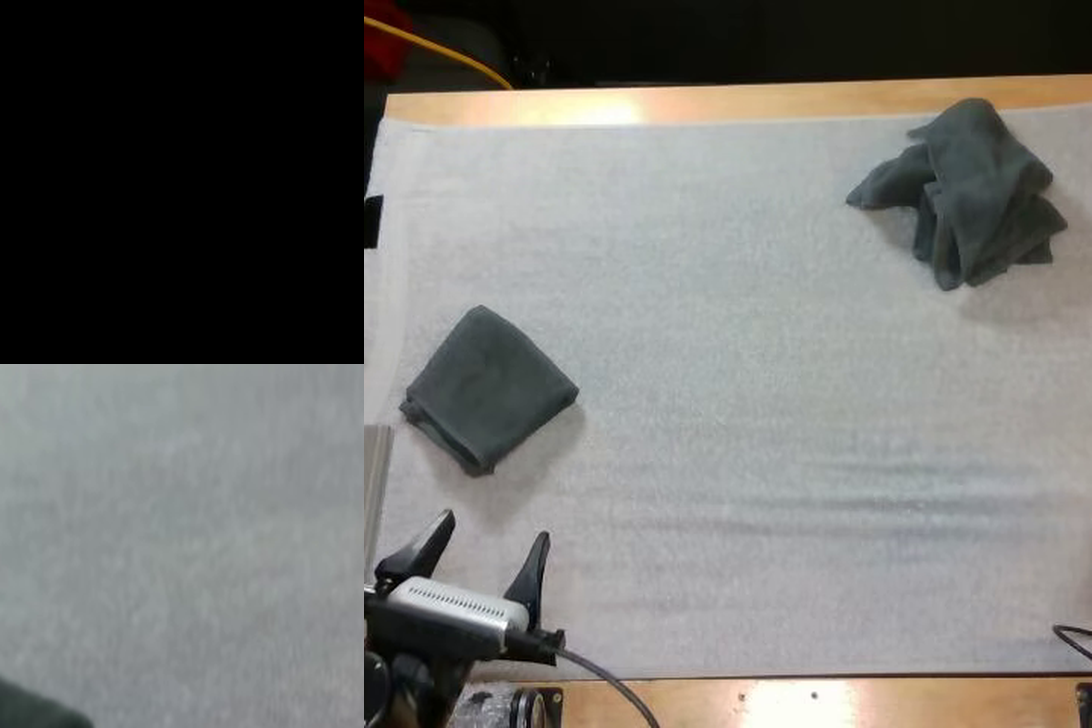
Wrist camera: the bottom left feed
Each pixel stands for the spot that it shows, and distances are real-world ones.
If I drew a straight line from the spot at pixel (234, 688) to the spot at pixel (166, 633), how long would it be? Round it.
~5 cm
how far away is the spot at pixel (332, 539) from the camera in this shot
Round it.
~53 cm
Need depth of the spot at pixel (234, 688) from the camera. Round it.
~46 cm
